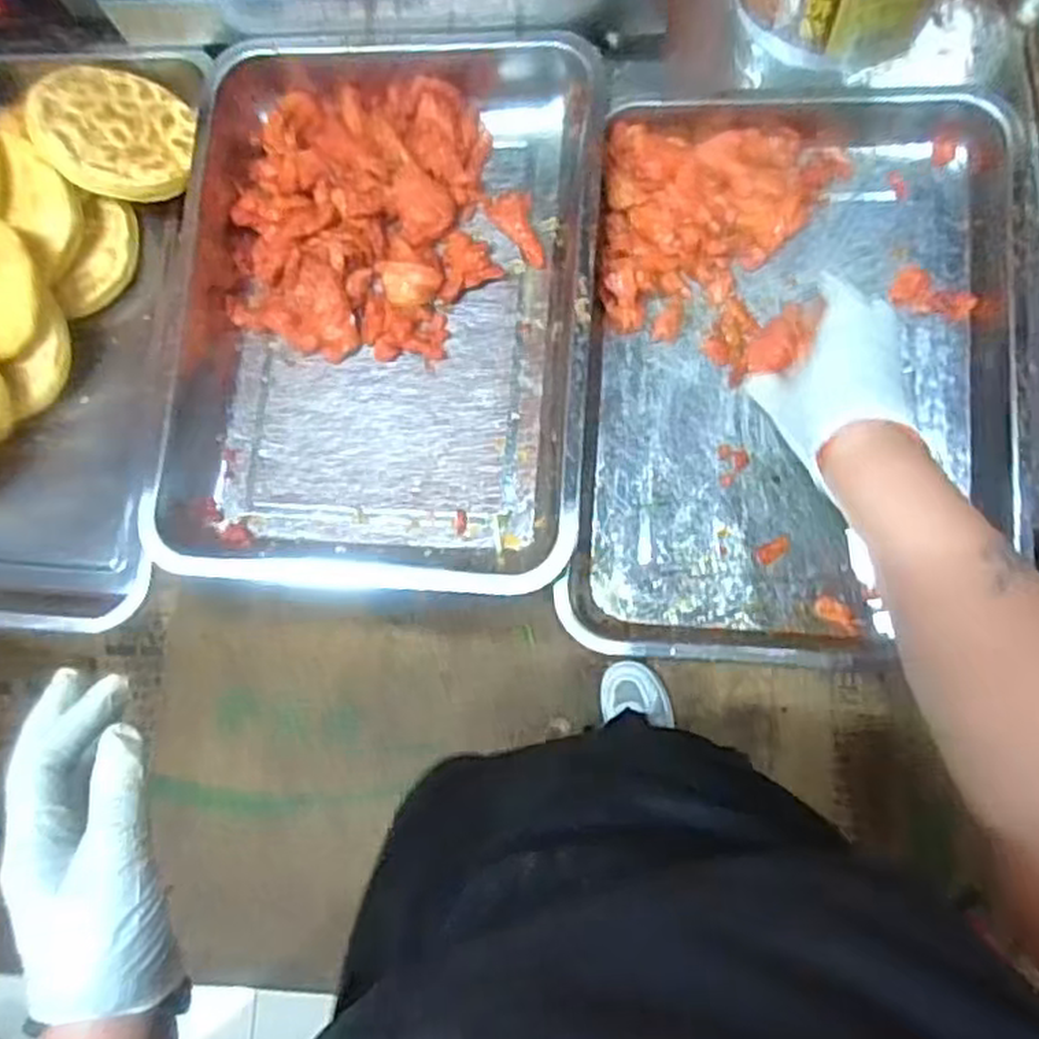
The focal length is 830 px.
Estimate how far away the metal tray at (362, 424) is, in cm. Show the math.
Endpoints: (372, 46), (372, 592)
Real size ≈ 37.5 cm
Size in the image = 592 - 46 = 546 px
Depth = focal length * real size / size in the image = 830 * 37.5 / 546 = 57.0 cm
